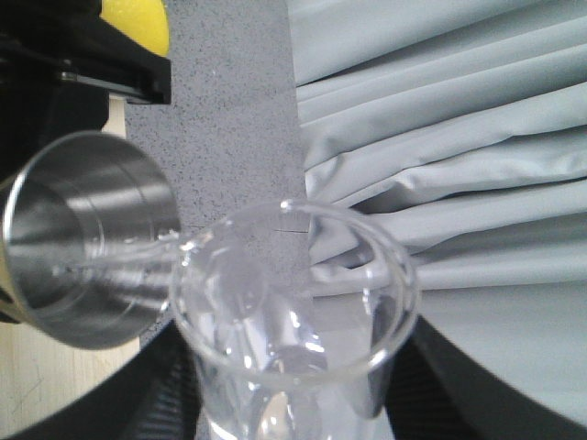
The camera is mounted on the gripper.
Prompt: Can you tell me whether the jigger at pixel (87, 238) or pixel (472, 118) is closer to the camera?
Response: the jigger at pixel (87, 238)

Prompt: Can you tell me whether pixel (24, 112) or pixel (462, 385) is closer to the camera?
Response: pixel (462, 385)

Prompt: Can you tell me whether pixel (27, 59) or pixel (537, 242) is closer to the camera?
Response: pixel (27, 59)

Prompt: Camera-to-pixel (267, 368) range (cm)? No need to be exact. Don't use digits.
Response: thirteen centimetres

Prompt: What's the spatial distance between the jigger at pixel (87, 238) and pixel (244, 359) (cm)? No need to be exact. Don't use digits.
Response: five centimetres

Prompt: How far is it from pixel (472, 118) over to pixel (24, 112) (cm)? No need to be exact. Don't use digits.
Response: forty-eight centimetres

